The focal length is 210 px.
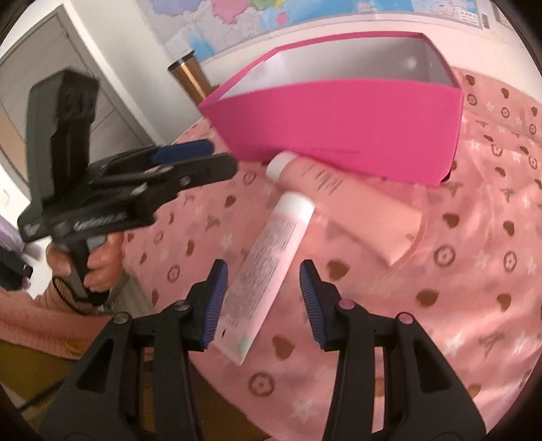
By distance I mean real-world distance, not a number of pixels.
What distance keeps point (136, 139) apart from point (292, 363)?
5.011ft

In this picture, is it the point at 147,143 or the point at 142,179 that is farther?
the point at 147,143

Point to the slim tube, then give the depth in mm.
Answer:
[268,275], 154 mm

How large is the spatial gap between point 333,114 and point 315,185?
67mm

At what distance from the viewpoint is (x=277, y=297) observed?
0.527ft

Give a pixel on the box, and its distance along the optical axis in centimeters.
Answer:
(339, 119), 16.1 centimeters

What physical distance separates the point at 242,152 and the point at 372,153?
180 mm

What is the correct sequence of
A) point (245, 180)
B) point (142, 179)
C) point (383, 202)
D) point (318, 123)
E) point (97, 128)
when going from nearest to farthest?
1. point (142, 179)
2. point (383, 202)
3. point (318, 123)
4. point (245, 180)
5. point (97, 128)

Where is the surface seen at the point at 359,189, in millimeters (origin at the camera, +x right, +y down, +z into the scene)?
(84, -21, 167)

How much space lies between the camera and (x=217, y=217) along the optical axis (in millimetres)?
252

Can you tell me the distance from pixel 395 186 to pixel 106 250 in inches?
10.63

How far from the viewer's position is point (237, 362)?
137mm

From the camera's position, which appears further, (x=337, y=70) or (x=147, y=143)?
(x=147, y=143)

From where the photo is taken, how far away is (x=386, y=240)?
14.0cm

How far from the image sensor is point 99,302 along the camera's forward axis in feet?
0.48

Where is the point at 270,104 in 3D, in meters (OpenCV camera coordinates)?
(0.008, -0.108, 0.188)

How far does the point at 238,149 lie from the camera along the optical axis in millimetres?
288

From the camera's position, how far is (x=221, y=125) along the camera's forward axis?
0.844 ft

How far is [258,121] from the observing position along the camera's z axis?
21.9cm
